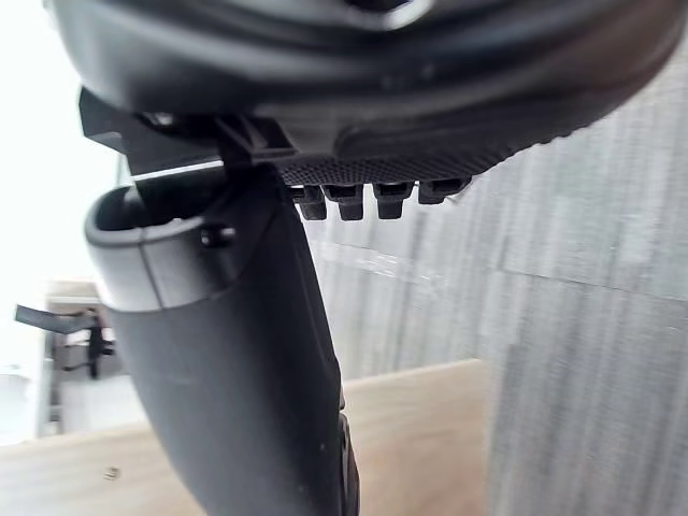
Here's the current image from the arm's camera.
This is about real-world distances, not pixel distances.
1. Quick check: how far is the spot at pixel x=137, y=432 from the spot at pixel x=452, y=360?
~24.9 inches
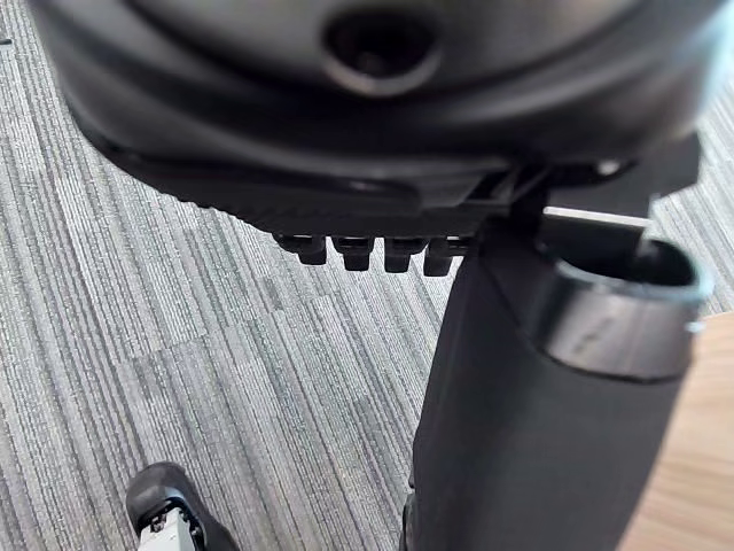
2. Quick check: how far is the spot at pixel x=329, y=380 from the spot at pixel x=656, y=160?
~18.0 inches
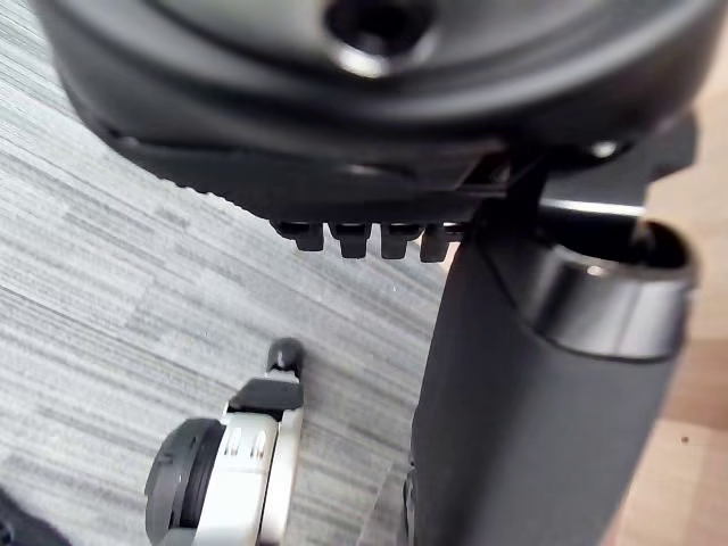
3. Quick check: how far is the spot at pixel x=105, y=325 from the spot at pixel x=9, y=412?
~6.6 inches
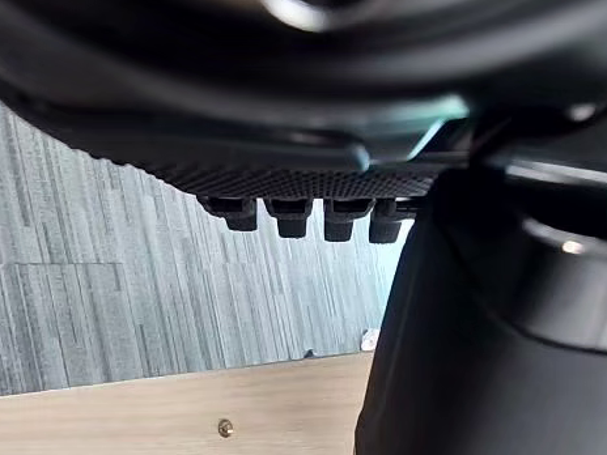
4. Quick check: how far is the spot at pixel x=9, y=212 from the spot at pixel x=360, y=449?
~37.6 inches
